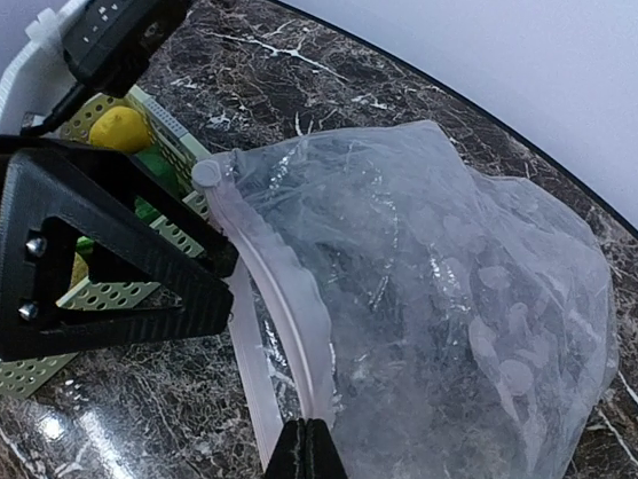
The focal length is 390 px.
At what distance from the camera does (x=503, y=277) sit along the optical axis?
1.064 feet

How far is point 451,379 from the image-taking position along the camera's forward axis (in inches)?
11.42

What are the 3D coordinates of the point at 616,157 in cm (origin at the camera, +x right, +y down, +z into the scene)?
(33.7, -9.1, 35.0)

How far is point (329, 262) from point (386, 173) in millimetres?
112

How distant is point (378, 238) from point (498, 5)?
0.979ft

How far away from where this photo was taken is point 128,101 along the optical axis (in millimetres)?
374

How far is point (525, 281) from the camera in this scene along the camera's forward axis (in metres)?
0.320

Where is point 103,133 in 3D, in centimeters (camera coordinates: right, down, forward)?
(-21.6, -10.7, 34.5)

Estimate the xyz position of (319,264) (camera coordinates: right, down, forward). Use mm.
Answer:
(0, 22, 346)

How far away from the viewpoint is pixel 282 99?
45.7 cm

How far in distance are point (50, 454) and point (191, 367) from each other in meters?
0.163

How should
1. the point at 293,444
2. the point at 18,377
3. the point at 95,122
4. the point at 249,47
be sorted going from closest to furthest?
the point at 293,444 < the point at 18,377 < the point at 95,122 < the point at 249,47

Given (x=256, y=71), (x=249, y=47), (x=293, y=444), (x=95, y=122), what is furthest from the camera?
(x=249, y=47)

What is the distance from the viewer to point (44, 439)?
0.854ft

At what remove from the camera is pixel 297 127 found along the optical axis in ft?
1.412

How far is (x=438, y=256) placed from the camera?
342 mm

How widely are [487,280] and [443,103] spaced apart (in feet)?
0.781

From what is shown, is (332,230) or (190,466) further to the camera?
(332,230)

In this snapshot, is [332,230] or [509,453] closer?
[509,453]

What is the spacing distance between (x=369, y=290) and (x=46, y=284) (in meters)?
0.268

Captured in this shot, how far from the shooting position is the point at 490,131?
426 millimetres

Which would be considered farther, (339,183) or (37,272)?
(339,183)

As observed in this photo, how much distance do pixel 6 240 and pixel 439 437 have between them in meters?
0.300
